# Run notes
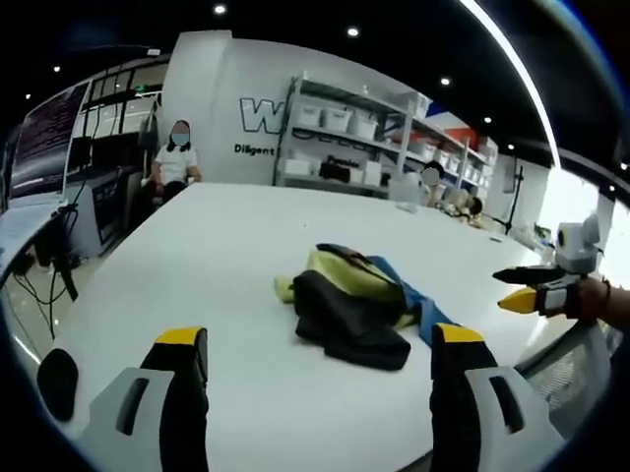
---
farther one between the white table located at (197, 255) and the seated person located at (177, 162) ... the seated person
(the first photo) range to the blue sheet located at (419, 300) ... 300 mm
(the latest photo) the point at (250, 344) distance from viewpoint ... 215 mm
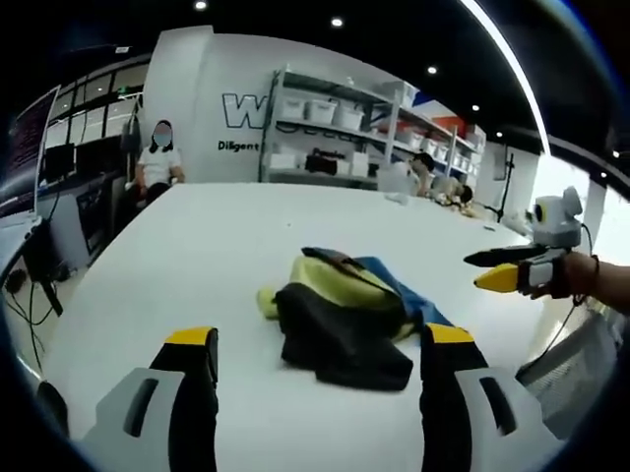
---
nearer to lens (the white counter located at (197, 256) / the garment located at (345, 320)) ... the garment
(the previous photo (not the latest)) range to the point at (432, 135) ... 2918 mm
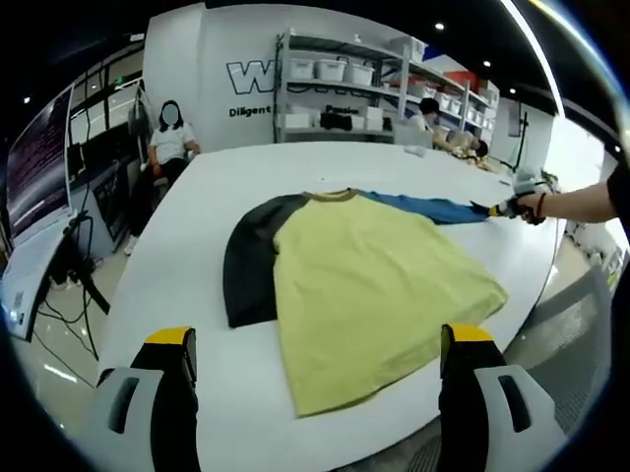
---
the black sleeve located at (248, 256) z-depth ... 287 mm
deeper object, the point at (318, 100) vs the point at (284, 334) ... the point at (318, 100)
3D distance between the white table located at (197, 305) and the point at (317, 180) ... 461 mm
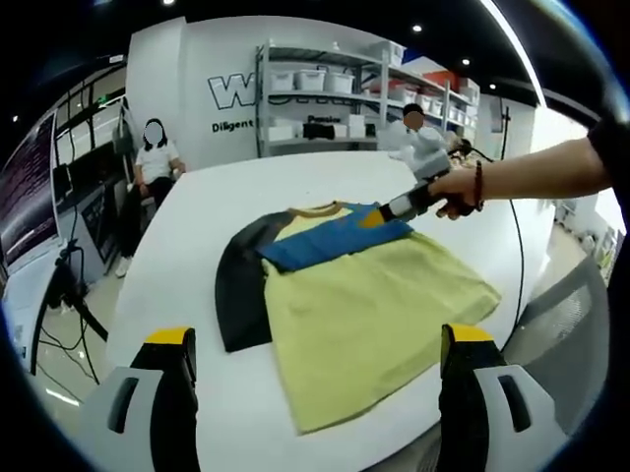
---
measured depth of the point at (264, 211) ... 501 mm
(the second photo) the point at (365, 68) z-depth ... 2415 mm
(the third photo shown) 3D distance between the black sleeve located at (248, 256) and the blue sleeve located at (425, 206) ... 430 mm
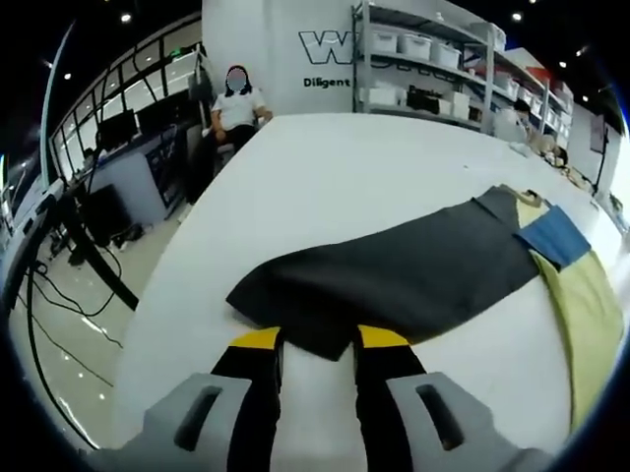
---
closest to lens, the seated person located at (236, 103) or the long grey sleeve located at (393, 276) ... the long grey sleeve
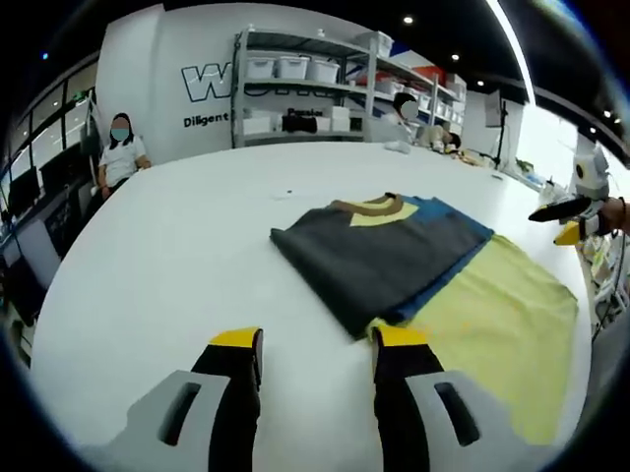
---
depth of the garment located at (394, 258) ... 210 mm
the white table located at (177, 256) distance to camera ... 202 mm
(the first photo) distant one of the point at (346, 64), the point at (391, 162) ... the point at (391, 162)
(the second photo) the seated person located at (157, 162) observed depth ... 1468 mm
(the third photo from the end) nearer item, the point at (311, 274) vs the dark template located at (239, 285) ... the dark template located at (239, 285)
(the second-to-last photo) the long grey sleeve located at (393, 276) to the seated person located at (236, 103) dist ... 1977 mm
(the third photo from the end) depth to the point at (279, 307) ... 259 mm
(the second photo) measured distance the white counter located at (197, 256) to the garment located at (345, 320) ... 298 mm
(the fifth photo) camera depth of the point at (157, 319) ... 127 mm
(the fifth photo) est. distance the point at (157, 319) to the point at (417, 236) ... 252 mm
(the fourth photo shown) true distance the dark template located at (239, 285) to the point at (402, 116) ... 3741 mm
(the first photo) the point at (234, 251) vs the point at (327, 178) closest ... the point at (234, 251)
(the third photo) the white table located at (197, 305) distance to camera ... 230 mm
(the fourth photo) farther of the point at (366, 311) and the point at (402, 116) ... the point at (402, 116)
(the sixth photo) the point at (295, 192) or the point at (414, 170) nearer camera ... the point at (295, 192)
